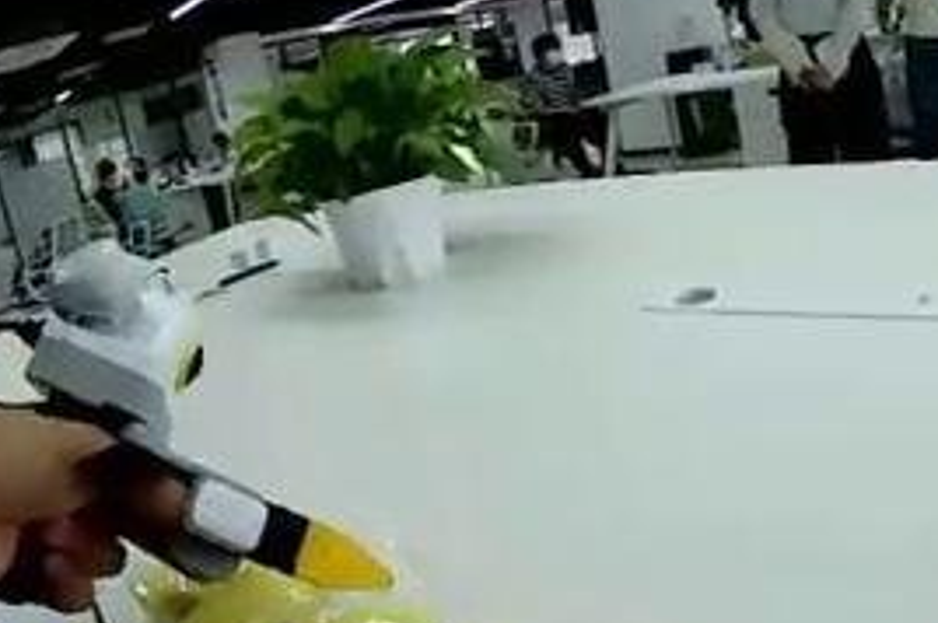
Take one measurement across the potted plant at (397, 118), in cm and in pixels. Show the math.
Physical size ≈ 28.3 cm
Opposite edges: (324, 215), (457, 39)
Size in the image = √((457 − 324)² + (215 − 39)²) = 221 px
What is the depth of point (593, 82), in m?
5.905
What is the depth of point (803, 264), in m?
0.702
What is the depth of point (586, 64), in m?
5.888
